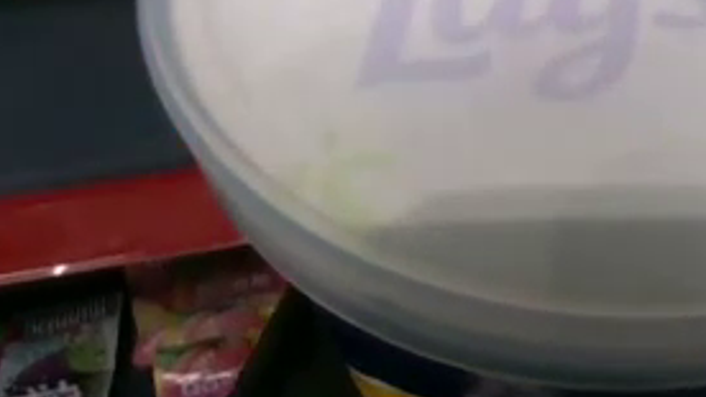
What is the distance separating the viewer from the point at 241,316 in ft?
2.603

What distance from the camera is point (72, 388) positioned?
771mm

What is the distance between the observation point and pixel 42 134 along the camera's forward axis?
1.355ft

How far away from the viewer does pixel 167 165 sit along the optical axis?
384 mm

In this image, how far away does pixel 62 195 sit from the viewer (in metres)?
0.387

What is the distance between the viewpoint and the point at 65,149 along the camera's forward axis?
401 millimetres

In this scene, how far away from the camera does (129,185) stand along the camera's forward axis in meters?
0.385

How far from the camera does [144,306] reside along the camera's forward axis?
0.838 m

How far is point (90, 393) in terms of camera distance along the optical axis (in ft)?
2.570
